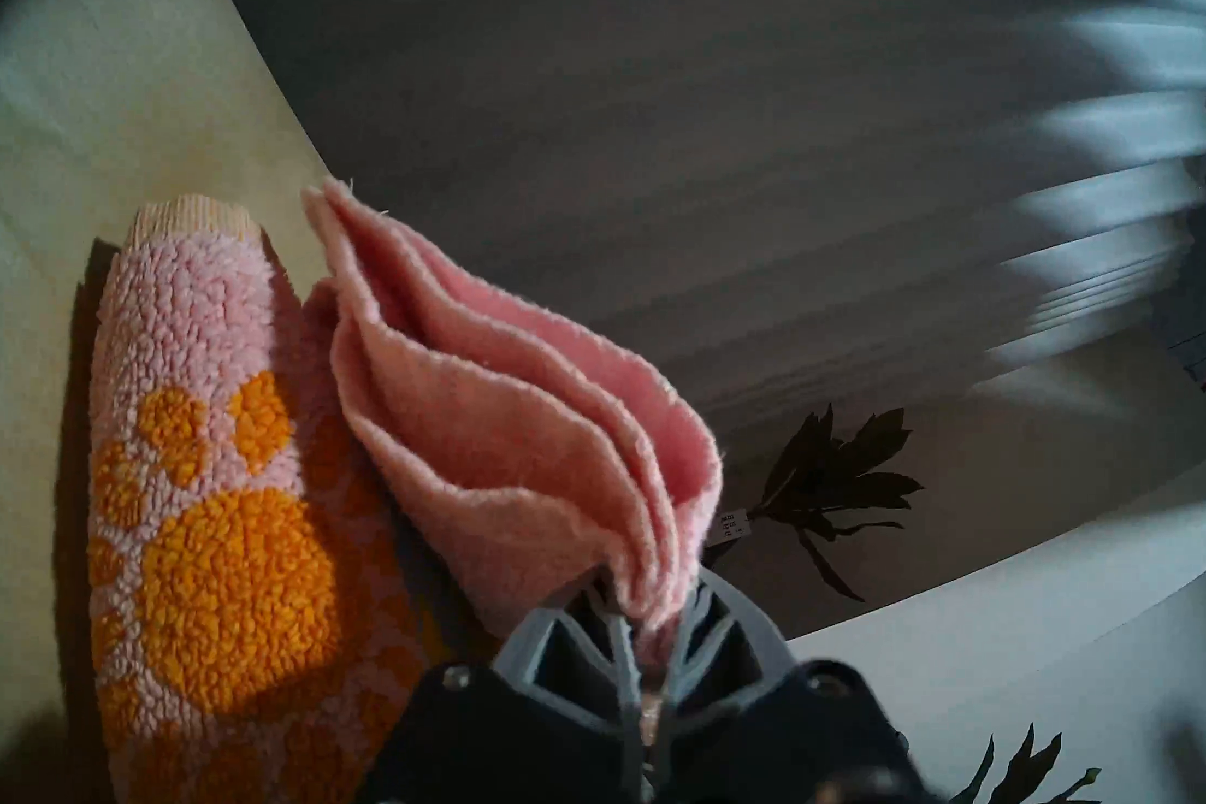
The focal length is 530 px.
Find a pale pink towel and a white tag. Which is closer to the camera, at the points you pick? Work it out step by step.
Pale pink towel: at (539, 452), depth ≈ 11.7 cm
White tag: at (733, 524), depth ≈ 136.2 cm
Compare the depths: 11.7 < 136.2
Answer: pale pink towel
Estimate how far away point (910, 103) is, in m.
0.890
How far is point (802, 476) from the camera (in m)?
1.385
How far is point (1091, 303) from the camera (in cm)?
157.4
